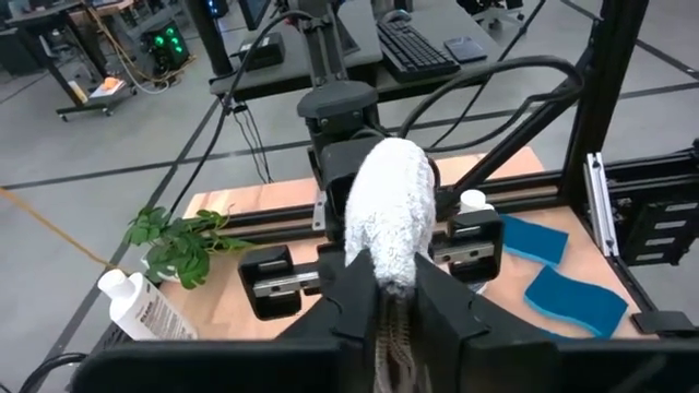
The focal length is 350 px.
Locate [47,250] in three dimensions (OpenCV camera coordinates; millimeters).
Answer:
(-1908, 314, 2192)

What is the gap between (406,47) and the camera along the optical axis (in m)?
0.987

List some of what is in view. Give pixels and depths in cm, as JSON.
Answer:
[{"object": "cloth", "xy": [389, 286], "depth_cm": 9.0}]

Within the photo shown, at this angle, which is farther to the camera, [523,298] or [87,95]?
[87,95]

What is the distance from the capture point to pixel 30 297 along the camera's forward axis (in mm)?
1908

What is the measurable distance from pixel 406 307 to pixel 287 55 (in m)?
0.994

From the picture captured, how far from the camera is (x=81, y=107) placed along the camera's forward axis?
3.726 meters

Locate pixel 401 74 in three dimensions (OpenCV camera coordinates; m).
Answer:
(0.123, -0.316, 0.888)

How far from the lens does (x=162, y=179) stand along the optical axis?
255.8cm

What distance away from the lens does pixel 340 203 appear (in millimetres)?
236

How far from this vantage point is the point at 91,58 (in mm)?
3825

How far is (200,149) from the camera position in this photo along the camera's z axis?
9.173 feet

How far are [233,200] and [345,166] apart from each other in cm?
58.6

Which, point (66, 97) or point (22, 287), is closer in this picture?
point (22, 287)

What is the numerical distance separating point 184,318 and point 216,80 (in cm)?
67.5

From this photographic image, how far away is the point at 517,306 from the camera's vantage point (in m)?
0.476

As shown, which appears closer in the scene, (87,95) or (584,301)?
(584,301)

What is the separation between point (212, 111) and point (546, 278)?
3.330 meters
